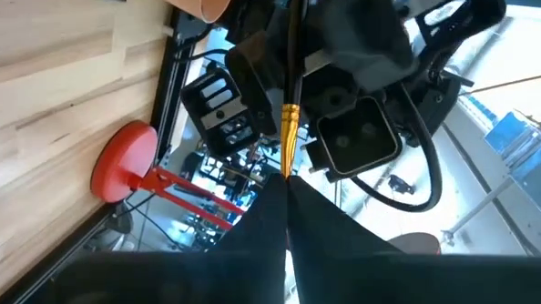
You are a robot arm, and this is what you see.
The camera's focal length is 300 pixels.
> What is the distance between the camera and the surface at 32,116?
279 mm.
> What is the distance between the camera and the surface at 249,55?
170 mm.
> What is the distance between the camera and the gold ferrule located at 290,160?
105 mm.
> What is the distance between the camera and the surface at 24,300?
377 mm.
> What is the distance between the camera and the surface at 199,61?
625 mm.
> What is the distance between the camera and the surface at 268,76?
169 mm.
